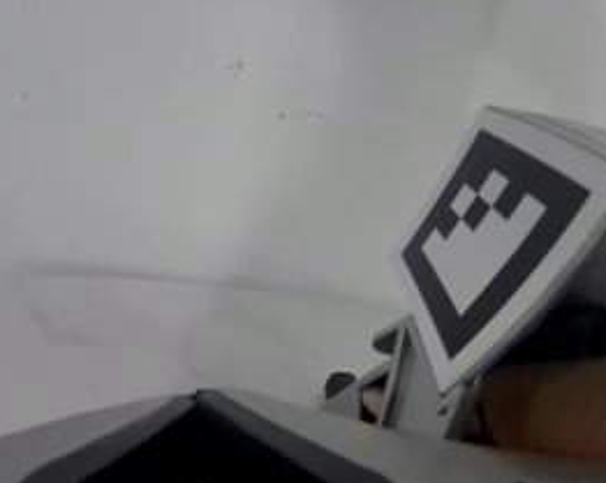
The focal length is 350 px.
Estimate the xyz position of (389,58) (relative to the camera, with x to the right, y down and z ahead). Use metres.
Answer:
(0.096, -0.181, 0.345)

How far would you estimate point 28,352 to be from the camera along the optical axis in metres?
0.164

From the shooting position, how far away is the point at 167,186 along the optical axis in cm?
32.8

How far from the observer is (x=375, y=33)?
33.3 cm

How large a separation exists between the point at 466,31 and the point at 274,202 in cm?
27.5

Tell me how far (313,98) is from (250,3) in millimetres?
111

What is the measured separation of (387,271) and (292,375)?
19.2 cm

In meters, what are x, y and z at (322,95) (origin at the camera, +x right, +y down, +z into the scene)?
(0.025, -0.144, 0.345)

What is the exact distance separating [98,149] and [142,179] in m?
0.057

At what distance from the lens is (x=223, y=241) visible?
1.168 feet

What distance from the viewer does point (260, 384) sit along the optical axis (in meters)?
0.234

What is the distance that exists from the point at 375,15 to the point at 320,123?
124 mm

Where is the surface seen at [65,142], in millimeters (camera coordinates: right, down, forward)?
(-235, -105, 290)

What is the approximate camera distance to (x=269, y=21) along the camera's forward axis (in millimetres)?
308

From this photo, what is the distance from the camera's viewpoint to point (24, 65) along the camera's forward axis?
25.5 centimetres

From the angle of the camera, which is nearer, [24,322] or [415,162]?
[24,322]

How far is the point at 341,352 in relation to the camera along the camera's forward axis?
311 mm

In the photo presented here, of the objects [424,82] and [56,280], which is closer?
[56,280]

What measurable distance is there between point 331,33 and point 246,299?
276 mm

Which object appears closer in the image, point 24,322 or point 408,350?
point 408,350

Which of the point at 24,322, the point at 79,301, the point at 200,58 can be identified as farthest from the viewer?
the point at 200,58

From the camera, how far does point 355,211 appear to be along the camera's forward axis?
383 mm

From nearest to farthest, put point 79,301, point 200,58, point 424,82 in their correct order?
1. point 79,301
2. point 200,58
3. point 424,82
